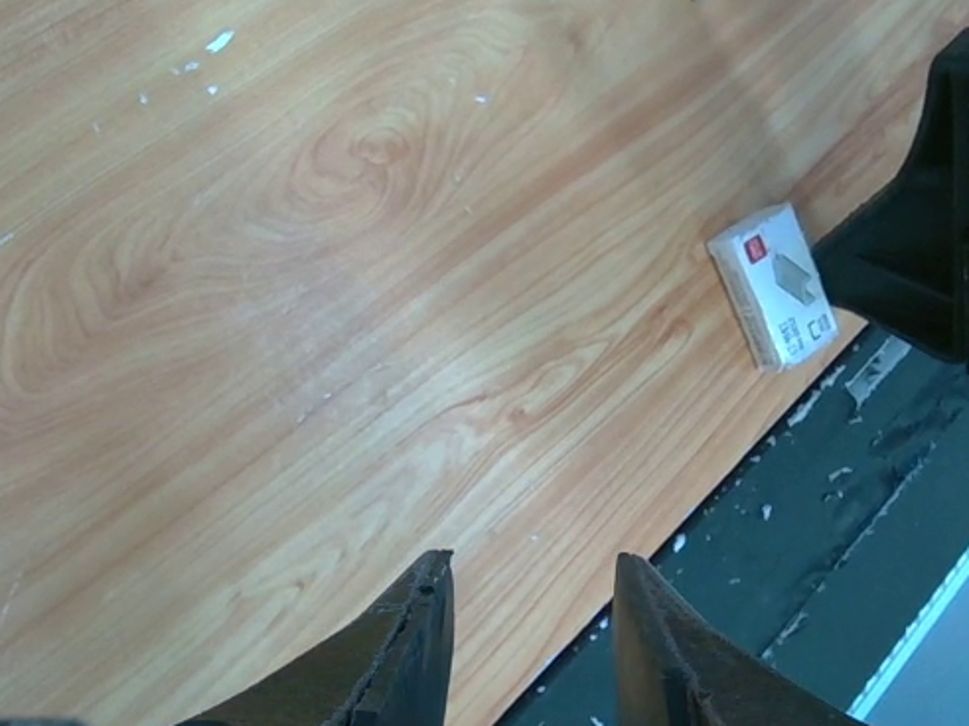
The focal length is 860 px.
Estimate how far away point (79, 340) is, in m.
0.219
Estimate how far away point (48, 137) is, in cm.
21.3
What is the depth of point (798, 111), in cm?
33.7
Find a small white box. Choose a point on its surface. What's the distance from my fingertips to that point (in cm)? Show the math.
Where the fingertips would meet: at (530, 568), depth ≈ 14.9 cm
Small white box: at (764, 261), depth ≈ 30.9 cm
Forward = object depth - fingertip depth = 30.9 - 14.9 = 16.0 cm
Right of the fingertips ≈ 8.4 cm
Down from the fingertips ≈ -9.2 cm
Total distance = √(forward² + right² + down²) = √(16.0² + 8.4² + (-9.2)²) = 20.3 cm
